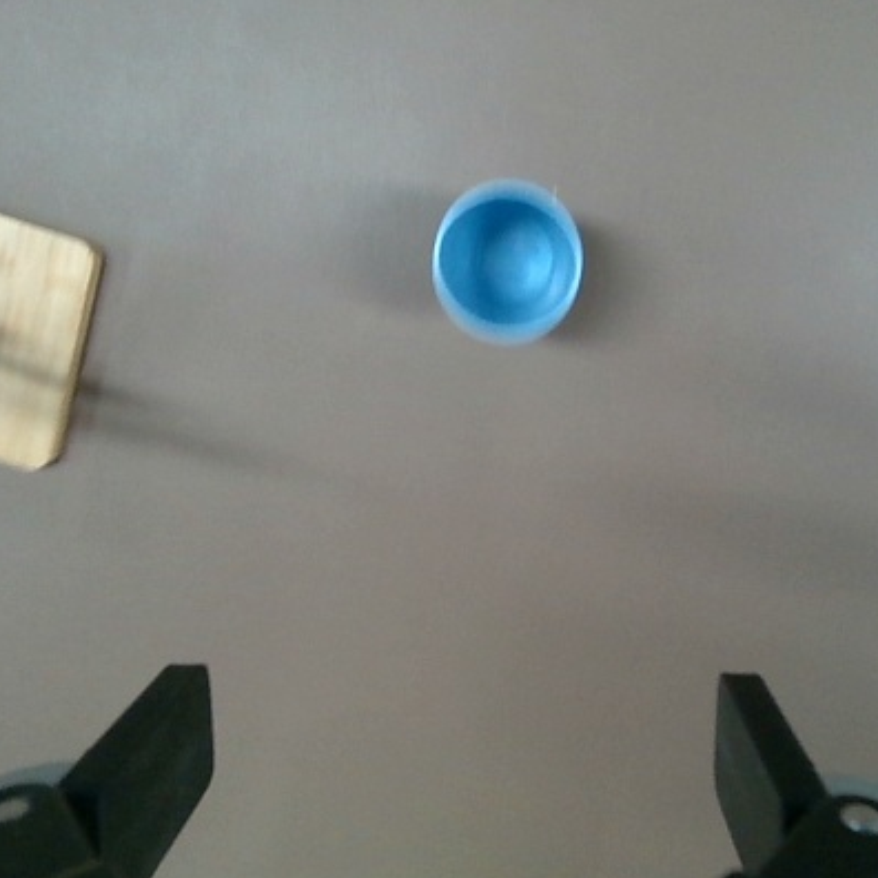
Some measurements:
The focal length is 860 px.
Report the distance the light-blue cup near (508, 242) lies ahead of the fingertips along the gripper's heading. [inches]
15.2

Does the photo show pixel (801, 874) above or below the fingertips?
below

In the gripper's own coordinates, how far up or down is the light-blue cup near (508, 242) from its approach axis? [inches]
up: 4.9

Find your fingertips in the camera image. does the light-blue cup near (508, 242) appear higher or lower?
higher

